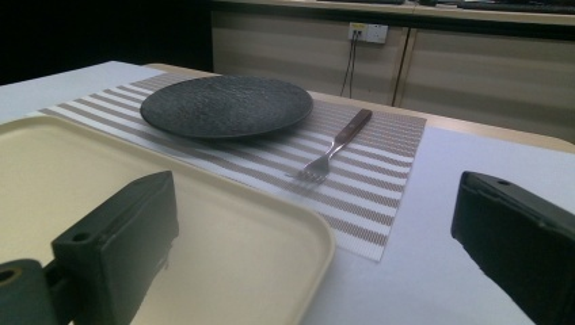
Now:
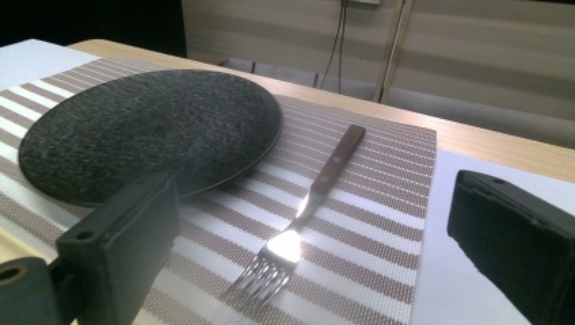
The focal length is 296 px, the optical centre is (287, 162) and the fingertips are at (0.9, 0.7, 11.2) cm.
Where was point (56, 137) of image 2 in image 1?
[157, 111]
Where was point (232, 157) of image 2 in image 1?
[279, 121]
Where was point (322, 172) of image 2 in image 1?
[342, 131]
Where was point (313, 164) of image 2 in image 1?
[335, 131]
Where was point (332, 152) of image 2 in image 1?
[348, 123]
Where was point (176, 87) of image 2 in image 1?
[232, 85]
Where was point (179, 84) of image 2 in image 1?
[234, 83]
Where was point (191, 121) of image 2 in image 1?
[247, 103]
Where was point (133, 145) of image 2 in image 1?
[209, 116]
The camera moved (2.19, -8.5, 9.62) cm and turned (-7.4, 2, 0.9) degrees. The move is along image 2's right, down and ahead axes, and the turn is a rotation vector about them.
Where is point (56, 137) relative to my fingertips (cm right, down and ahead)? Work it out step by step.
Match in image 1: (157, 111)
Lens distortion: small
With the camera's turn undone = (157, 111) rotated by (7.4, -2, -0.9) degrees = (139, 72)
Disparity in x = 139 - 56 = 83 px
Pixels from centre = 139 - 287 = -148 px
Depth = (focal length · move right - pixels from centre · move ahead) / disparity = (296 · 2.19 - (-148) · 9.62) / 83 = (648.24 - (-1423.76)) / 83 = 2072 / 83 = 25.0 cm
Right of the camera ≈ -19.7 cm
Down from the camera ≈ -2.1 cm
From the fingertips = (right, down, depth) - fingertips = (-19.7, -2.1, 25.0) - (0.9, 0.7, 11.2) = (-20.6, -2.8, 13.8) cm
Between the fingers? no
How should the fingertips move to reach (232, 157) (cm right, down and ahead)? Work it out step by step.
Match in image 1: (279, 121)
Lens distortion: small
With the camera's turn undone = (279, 121) rotated by (7.4, -2, -0.9) degrees = (267, 81)
Disparity in y = 81 - 157 = -76 px
Pixels from centre = 81 - 162 = -81 px
Depth = (focal length · move down - pixels from centre · move ahead) / disparity = (296 · (-8.5) - (-81) · 9.62) / (-76) = (-2516 - (-779.22)) / (-76) = -1736.78 / (-76) = 22.9 cm
Right of the camera = (x - centre x) · depth / focal length = (232 - 287) · 22.9 / 296 = -4.3 cm
Down from the camera = (y - centre y) · depth / focal length = (157 - 162) · 22.9 / 296 = -0.4 cm
From the fingertips = (right, down, depth) - fingertips = (-4.3, -0.4, 22.9) - (0.9, 0.7, 11.2) = (-5.2, -1.1, 11.7) cm
Between the fingers? no
